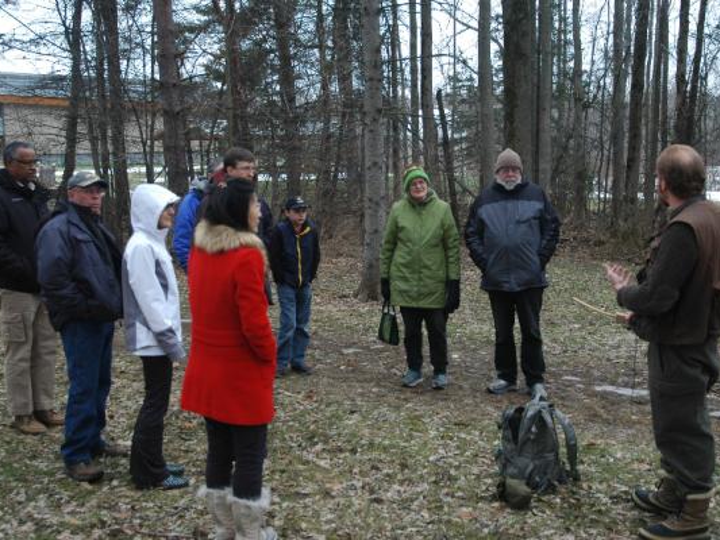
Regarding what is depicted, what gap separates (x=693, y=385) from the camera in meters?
3.51

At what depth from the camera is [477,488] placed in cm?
437

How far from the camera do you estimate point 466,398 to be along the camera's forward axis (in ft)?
20.4

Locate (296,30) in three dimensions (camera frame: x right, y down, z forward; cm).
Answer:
(-148, -560, 1619)

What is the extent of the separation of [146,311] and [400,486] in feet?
6.32

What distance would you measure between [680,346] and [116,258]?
11.3 feet

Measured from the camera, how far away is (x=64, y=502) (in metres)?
4.19

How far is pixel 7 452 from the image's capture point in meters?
4.92

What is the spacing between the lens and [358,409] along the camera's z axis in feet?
19.3

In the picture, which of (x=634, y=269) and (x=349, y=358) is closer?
(x=349, y=358)

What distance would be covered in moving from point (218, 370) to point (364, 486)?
157cm

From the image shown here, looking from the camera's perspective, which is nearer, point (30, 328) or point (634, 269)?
point (30, 328)

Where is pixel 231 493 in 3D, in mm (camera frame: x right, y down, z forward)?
(-641, 1118, 3475)

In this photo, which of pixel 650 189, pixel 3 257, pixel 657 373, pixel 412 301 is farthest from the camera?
pixel 650 189

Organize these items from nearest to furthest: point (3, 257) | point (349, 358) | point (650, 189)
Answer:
point (3, 257), point (349, 358), point (650, 189)

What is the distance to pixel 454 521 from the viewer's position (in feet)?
13.0

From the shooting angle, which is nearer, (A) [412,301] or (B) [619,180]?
(A) [412,301]

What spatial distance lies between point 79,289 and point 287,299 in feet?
8.94

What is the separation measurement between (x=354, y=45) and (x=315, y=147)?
110 inches

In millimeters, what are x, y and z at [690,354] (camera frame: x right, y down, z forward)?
(1704, 435, 3530)

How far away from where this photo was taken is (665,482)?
389 cm

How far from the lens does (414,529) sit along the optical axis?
389 centimetres

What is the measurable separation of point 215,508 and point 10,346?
8.14 feet
